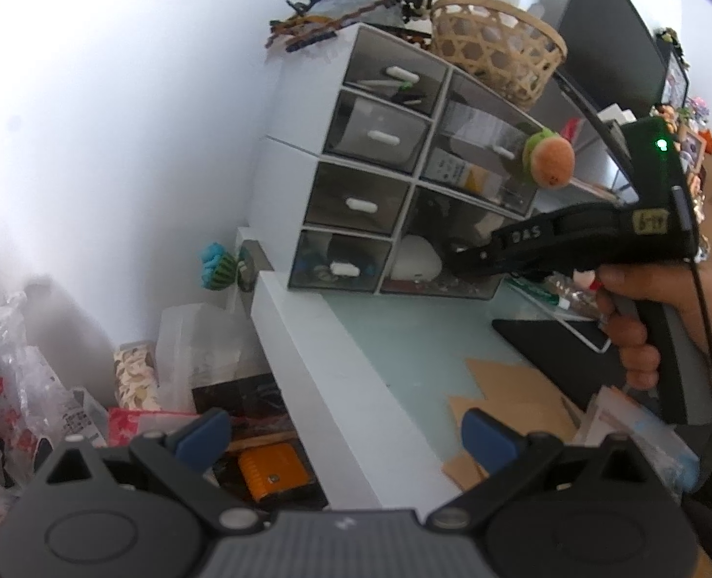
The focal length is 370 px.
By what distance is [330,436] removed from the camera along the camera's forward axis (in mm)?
150

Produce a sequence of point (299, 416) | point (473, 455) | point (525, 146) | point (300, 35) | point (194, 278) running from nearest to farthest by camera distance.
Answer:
point (473, 455) < point (299, 416) < point (300, 35) < point (525, 146) < point (194, 278)

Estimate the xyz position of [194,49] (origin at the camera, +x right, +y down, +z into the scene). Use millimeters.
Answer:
(-146, -230, 258)

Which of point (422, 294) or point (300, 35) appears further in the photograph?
point (422, 294)

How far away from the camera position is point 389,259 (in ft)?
0.889

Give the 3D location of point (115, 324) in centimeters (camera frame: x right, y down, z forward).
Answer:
(-27.5, 3.4, 34.5)

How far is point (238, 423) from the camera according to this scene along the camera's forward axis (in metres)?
0.302

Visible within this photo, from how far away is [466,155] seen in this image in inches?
10.28

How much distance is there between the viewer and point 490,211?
298 mm

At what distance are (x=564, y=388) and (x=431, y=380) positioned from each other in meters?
0.122

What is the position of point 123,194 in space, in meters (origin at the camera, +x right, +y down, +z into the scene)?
(-0.227, -0.099, 0.294)

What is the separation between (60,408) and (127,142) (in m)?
0.256

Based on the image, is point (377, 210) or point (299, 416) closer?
point (299, 416)

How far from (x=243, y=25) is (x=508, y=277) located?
1.407 ft

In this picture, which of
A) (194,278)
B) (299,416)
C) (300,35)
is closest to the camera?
(299,416)

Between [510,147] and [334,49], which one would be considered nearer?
[334,49]

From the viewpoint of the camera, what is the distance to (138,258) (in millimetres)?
330

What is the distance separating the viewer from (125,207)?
300 millimetres

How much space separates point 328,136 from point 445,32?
138 millimetres

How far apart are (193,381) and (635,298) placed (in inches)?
13.96

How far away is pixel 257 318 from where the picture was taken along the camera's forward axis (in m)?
0.252

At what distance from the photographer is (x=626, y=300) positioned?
0.593ft

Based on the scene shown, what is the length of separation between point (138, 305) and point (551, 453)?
40.4 cm
